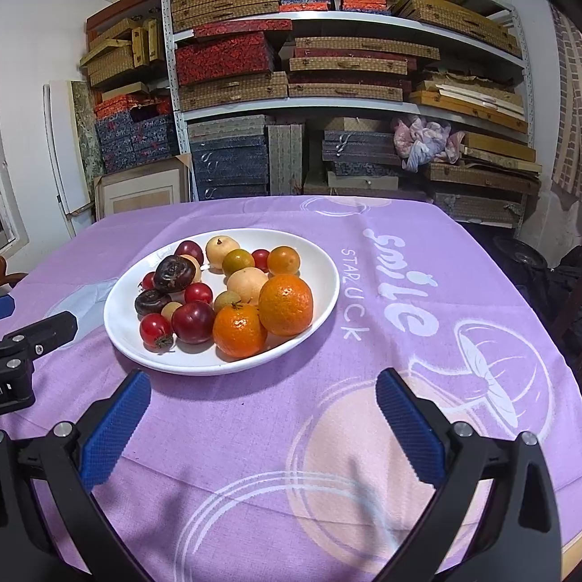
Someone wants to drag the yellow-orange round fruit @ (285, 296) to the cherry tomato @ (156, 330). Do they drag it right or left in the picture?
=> Left.
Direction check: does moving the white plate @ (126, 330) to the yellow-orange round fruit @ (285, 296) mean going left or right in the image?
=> Right.
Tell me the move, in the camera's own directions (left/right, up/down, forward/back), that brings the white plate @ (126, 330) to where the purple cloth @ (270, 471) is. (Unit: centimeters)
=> Right by 15 centimetres / down by 8 centimetres / back by 10 centimetres.
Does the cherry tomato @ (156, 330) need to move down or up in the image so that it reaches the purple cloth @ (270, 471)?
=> Down.
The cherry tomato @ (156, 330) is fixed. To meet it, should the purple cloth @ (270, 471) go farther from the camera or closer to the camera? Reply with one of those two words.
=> Farther.
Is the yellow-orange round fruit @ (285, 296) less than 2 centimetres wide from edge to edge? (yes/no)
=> No.
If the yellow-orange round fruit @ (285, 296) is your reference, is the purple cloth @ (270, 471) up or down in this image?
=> Down.
